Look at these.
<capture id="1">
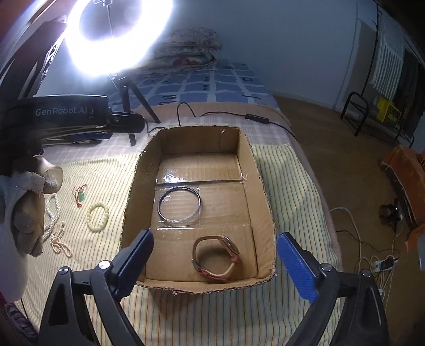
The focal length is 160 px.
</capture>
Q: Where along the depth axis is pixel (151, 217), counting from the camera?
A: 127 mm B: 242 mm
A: B
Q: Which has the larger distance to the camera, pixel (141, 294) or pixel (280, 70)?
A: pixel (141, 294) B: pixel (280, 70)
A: B
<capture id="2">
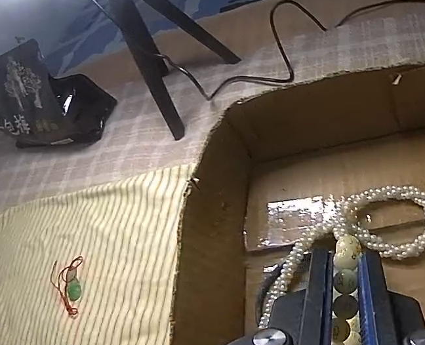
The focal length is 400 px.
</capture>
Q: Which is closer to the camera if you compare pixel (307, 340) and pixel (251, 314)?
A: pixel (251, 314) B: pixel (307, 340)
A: B
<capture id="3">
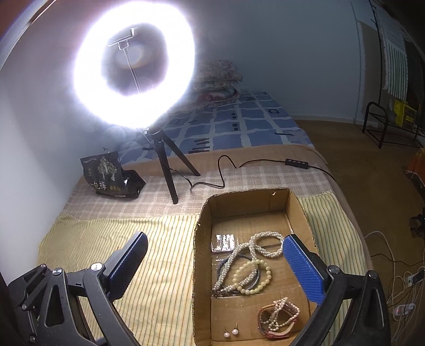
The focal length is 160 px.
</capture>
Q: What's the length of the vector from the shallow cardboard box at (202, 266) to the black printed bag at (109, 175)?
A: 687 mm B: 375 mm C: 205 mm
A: B
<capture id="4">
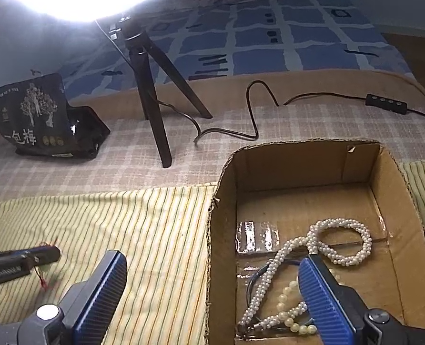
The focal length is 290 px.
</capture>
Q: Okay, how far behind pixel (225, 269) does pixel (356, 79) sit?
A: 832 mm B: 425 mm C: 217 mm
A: C
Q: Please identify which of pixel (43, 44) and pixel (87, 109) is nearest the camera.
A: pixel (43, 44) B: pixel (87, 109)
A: B
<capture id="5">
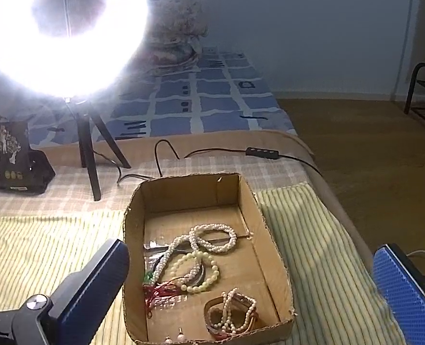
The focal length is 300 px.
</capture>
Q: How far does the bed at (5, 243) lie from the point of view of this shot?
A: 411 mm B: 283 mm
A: A
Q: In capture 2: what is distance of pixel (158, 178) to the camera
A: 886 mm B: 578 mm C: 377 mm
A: C
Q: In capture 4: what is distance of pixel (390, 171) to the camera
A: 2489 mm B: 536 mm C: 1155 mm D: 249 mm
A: D
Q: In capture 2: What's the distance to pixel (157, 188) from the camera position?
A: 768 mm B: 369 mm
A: B
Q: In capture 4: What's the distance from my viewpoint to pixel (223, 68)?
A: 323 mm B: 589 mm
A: B
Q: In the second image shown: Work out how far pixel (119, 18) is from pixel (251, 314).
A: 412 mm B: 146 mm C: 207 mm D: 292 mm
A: D
